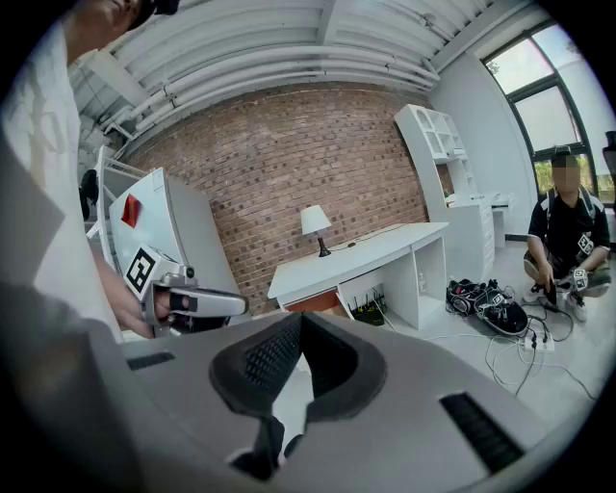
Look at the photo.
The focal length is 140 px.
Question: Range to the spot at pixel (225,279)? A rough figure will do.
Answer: 99 cm

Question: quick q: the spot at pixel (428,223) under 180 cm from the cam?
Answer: yes

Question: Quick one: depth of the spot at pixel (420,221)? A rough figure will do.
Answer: 144 cm

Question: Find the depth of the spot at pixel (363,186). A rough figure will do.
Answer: 131 cm

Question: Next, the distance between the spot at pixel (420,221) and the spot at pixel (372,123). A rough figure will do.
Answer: 125 cm

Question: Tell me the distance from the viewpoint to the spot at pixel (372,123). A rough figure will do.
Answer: 128 cm

